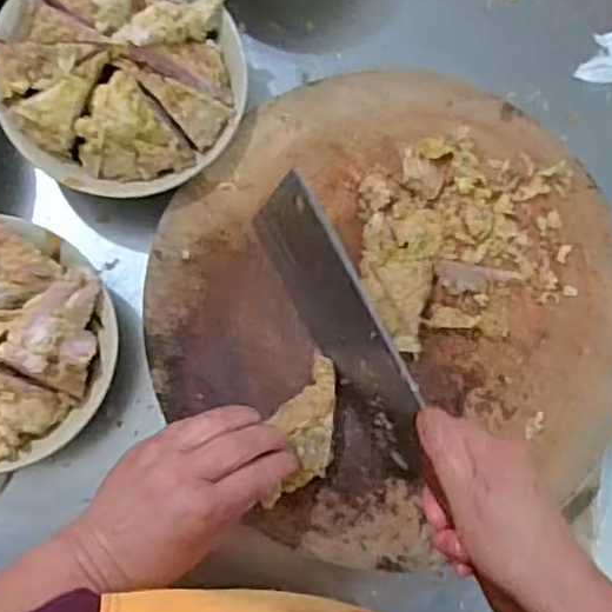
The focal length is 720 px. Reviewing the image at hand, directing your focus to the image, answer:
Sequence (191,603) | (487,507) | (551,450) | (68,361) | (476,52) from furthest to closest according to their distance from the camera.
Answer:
(476,52) > (551,450) > (68,361) > (487,507) > (191,603)

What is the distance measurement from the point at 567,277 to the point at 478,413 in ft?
0.391

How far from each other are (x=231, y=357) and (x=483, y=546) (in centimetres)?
20.8

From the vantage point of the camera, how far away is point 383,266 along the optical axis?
0.495 metres

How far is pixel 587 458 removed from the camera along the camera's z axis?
1.630 feet

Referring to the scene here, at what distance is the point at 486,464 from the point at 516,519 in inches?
1.27

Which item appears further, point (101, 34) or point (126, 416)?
point (126, 416)

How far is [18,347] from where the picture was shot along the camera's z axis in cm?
42.6

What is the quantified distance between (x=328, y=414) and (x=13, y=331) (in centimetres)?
19.7

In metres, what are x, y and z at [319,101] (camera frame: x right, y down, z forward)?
(0.010, -0.142, 0.526)

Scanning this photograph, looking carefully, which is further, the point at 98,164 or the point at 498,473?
the point at 98,164

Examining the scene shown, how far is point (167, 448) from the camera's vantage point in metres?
0.407

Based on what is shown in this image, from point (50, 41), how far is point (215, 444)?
277mm

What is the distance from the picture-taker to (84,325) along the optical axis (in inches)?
18.75

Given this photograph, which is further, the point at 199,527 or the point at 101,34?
the point at 101,34

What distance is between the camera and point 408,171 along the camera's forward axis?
49.8 cm

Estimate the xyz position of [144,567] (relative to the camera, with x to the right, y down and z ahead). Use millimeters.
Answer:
(-88, 143, 386)

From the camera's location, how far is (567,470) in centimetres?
49.1

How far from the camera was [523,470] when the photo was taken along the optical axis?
1.221 ft

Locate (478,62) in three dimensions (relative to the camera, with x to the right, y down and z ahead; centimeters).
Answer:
(13.5, -18.8, 58.0)

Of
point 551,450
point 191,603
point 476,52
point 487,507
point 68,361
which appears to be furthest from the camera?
point 476,52

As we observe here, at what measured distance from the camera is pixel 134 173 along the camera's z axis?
48.7cm

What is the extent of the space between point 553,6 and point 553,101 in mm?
77
